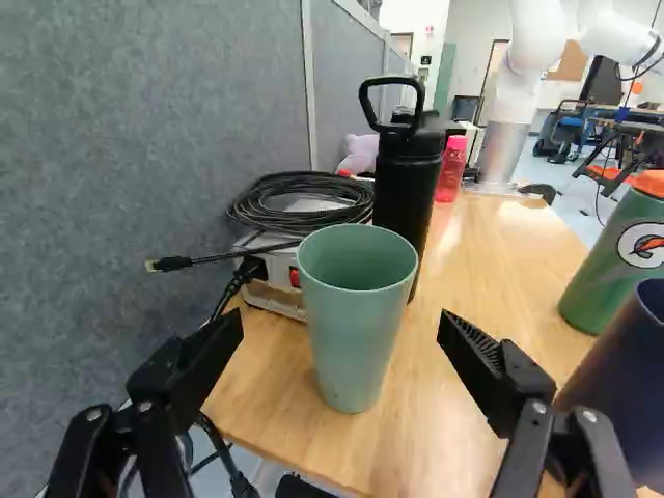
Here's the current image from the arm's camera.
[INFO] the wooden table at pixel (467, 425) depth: 23.7 cm.
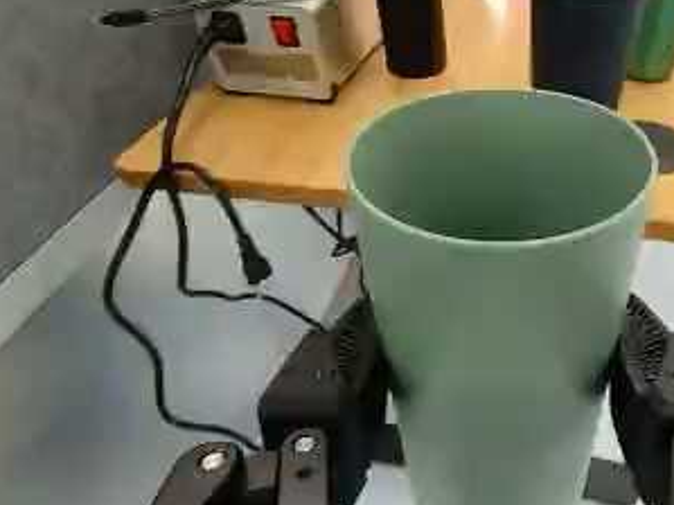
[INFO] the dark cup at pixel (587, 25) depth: 34.8 cm.
